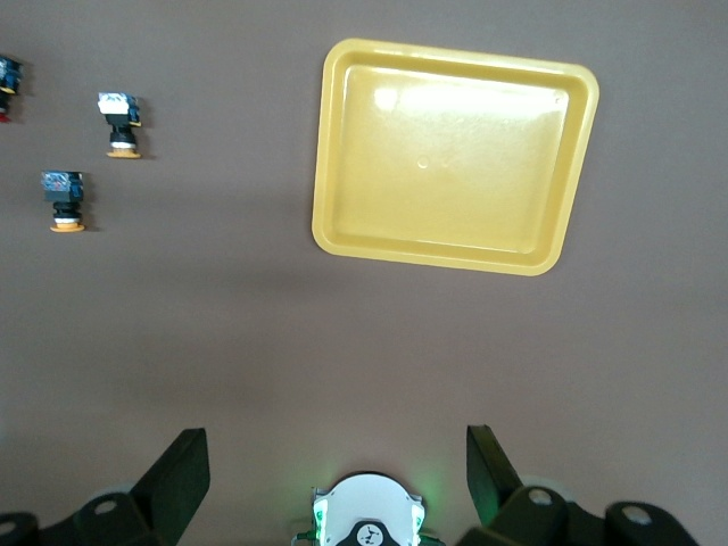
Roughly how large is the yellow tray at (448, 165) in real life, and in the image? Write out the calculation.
Physical size ≈ 33.1 cm
Opposite edges: (319, 143), (579, 172)
Size in pixels = sqrt((579 - 319)^2 + (172 - 143)^2) = 262 px
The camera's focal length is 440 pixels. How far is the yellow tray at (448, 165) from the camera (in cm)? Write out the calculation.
Distance from the camera = focal length * physical size / size in pixels = 440 * 33.1 / 262 = 55.6 cm
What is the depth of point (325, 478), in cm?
73.2
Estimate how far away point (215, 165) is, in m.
0.585
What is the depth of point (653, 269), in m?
0.611
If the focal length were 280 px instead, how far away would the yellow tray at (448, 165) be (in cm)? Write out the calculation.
Distance from the camera = focal length * physical size / size in pixels = 280 * 33.1 / 262 = 35.4 cm
